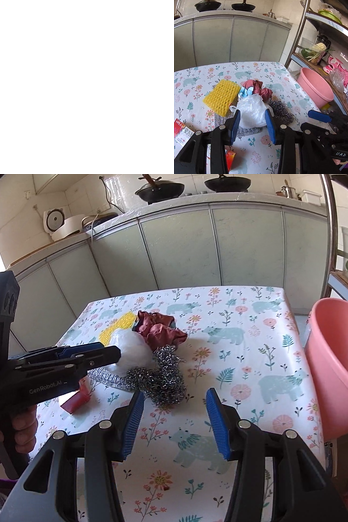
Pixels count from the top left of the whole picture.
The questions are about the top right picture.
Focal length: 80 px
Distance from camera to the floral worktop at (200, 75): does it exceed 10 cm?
yes
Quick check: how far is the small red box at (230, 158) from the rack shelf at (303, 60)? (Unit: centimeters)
64.8
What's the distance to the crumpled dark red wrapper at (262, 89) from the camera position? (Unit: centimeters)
17.4
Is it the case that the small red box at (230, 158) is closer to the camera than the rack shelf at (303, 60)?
yes
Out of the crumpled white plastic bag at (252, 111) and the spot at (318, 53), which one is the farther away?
spot at (318, 53)
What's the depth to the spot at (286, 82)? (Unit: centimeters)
31.0
